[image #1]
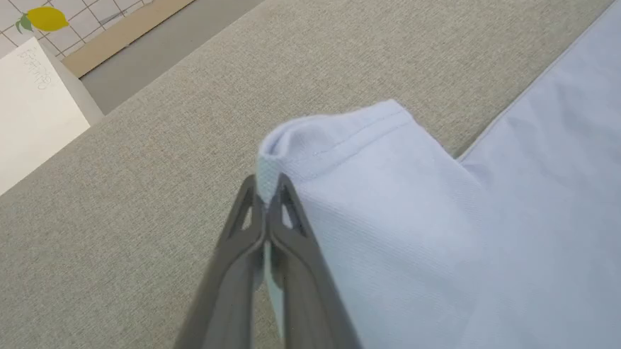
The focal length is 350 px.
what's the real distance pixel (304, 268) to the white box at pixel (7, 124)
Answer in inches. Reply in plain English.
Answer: Close to 26.1 in.
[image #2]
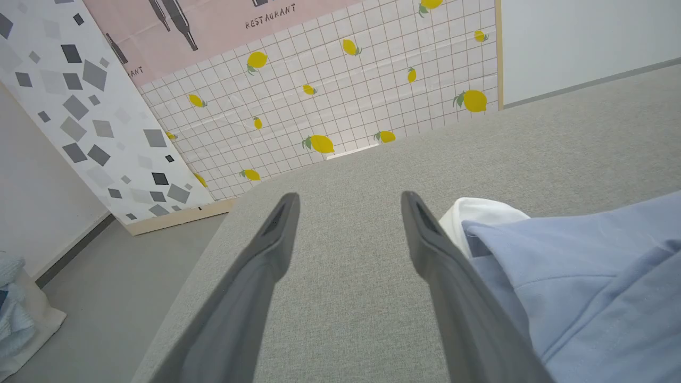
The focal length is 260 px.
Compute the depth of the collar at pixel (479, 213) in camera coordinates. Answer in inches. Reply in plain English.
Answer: It's 9.1 in away.
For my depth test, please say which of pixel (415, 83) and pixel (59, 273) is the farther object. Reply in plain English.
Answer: Pixel (59, 273) is the farther one.
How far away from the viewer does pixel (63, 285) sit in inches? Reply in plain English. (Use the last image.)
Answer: It's about 48.2 in away.
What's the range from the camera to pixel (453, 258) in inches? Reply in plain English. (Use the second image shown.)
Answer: Depth: 2.9 in.
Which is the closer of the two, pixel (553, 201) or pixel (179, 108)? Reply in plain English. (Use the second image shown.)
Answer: Closer: pixel (553, 201)
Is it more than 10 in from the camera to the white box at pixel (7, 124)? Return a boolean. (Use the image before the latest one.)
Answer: True
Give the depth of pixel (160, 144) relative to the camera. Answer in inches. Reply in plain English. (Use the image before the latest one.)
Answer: Roughly 9.3 in.
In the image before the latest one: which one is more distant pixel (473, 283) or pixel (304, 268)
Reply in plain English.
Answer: Pixel (473, 283) is more distant.
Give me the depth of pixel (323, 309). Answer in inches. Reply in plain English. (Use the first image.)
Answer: Somewhere near 2.6 in.
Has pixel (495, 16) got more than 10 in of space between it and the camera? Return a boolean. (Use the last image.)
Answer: True
